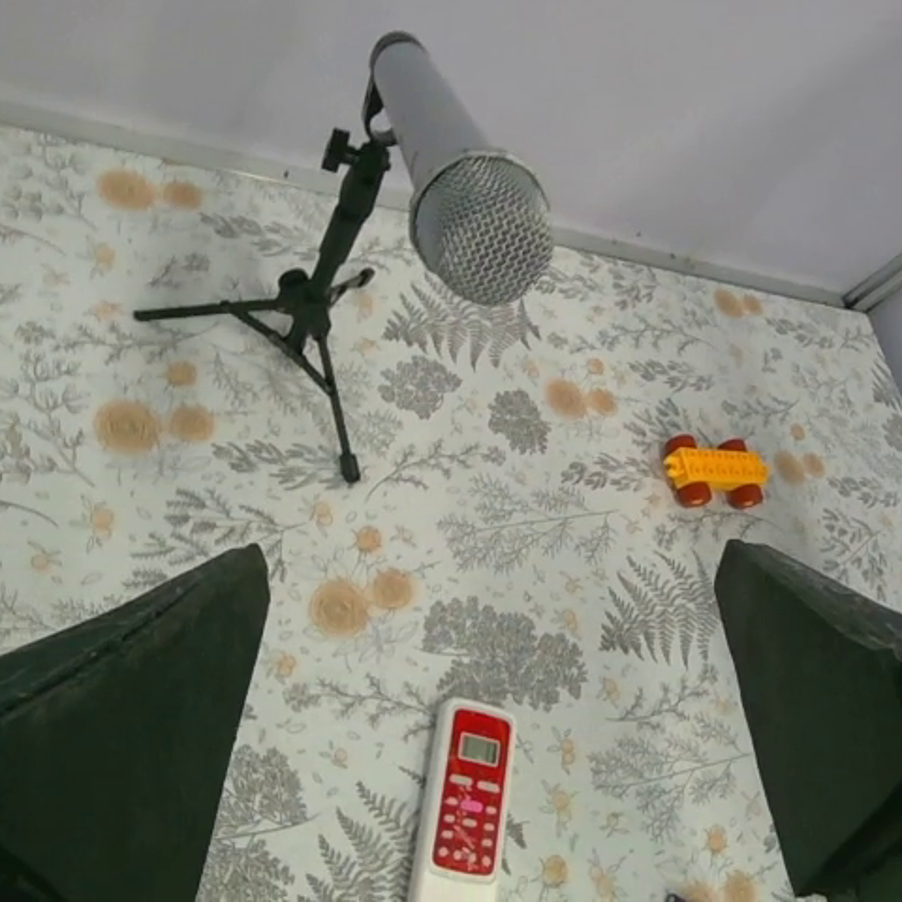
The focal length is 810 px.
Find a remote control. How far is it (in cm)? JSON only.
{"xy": [470, 746], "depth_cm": 51.7}
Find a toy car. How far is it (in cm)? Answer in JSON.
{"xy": [720, 468], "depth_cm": 72.7}
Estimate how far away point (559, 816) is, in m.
0.541
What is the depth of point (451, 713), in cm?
52.5
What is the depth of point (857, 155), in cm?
81.3
